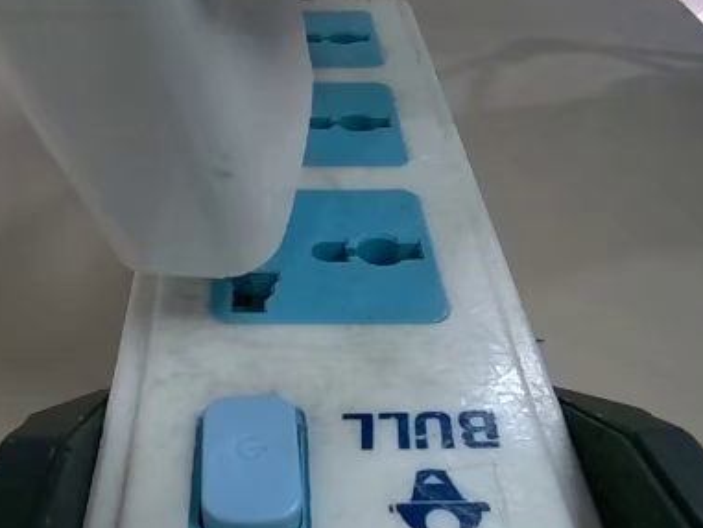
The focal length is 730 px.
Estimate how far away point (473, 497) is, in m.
0.077
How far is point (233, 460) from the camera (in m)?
0.080
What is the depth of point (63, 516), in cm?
7.6
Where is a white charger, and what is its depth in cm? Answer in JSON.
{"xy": [124, 84], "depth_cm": 6.2}
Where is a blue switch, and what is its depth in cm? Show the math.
Position in the image: (253, 469)
Opposite edges: (194, 471), (305, 471)
Size in the image = 305 − 194 = 111 px
True size ≈ 1.2 cm
Depth = focal length × true size ÷ size in the image = 730 × 1.2 ÷ 111 = 7.9 cm
